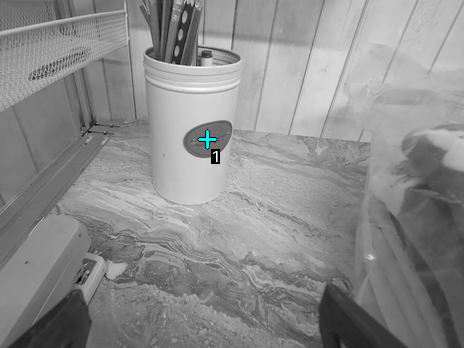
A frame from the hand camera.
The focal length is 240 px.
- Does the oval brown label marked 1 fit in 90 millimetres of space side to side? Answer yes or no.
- Yes.
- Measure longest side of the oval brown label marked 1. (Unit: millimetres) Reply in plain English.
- Approximately 56 millimetres.
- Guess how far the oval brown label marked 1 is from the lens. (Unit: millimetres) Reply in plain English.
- Looks like 253 millimetres.
